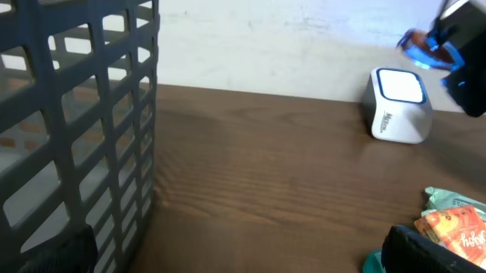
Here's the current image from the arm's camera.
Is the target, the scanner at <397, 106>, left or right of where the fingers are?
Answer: Right.
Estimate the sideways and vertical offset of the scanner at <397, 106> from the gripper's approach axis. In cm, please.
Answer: Right: 24.6 centimetres and down: 8.3 centimetres.
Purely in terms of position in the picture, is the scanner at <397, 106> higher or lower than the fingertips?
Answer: Higher.
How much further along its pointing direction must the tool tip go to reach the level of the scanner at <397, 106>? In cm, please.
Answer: 36.1 centimetres.
